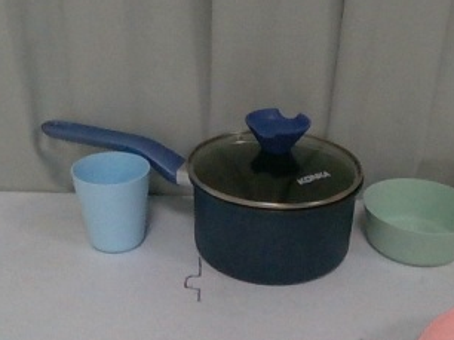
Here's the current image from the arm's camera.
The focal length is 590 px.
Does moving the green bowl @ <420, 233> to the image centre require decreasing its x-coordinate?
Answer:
Yes
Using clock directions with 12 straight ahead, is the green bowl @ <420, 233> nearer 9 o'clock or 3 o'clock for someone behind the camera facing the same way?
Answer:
3 o'clock
